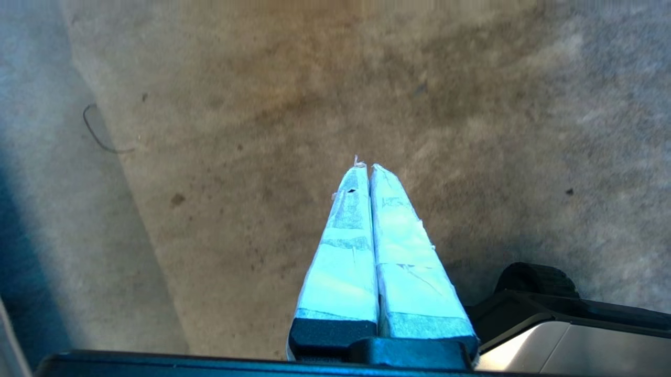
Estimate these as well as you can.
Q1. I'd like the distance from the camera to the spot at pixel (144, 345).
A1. That's 0.603 meters.

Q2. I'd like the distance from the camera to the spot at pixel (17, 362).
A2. That's 0.461 meters.

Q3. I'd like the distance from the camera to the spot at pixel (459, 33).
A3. That's 0.546 meters.

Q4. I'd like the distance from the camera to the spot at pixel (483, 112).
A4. That's 0.562 meters.

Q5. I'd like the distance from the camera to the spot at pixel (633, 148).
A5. That's 0.572 meters.

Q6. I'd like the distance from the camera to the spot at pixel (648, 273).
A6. That's 0.599 meters.

